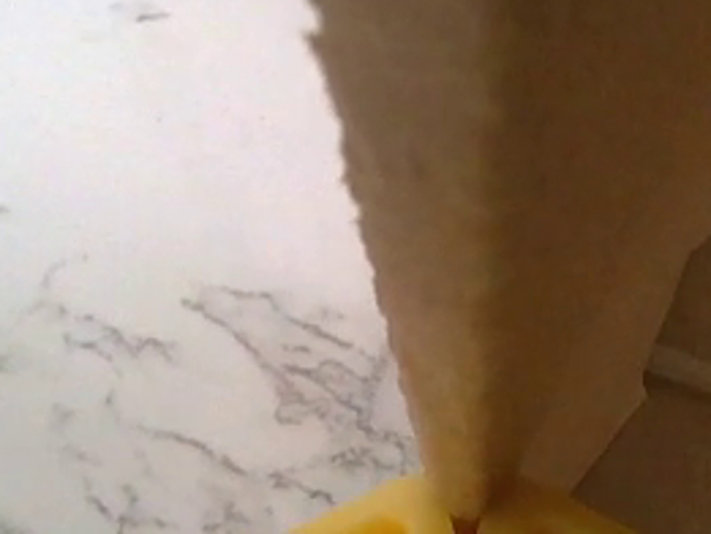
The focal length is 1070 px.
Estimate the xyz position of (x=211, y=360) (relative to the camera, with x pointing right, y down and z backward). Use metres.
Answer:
(-0.024, 0.016, -0.186)

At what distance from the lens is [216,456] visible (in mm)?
178

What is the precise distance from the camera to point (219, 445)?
17.9 cm

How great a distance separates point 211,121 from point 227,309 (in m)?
0.04

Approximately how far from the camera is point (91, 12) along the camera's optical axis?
8.80 inches

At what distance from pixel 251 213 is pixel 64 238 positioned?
34 mm

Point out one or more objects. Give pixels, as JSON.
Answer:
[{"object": "doubled-over side wall", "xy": [518, 55]}]

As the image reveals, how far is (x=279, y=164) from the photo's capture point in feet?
0.66

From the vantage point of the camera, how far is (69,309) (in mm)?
193

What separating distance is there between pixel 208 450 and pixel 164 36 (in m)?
0.09

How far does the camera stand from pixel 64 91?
21.5cm

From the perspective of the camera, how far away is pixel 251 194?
0.654ft

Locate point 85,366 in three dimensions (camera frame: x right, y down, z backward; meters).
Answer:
(-0.045, 0.017, -0.188)

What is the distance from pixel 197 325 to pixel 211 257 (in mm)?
13

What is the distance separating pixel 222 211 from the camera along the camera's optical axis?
0.652ft
